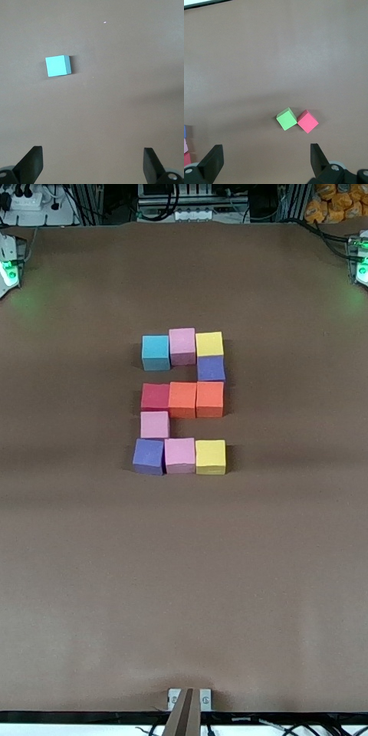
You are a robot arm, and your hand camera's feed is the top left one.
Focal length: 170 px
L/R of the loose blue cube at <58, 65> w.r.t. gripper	left
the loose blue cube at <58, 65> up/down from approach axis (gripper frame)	110 mm up
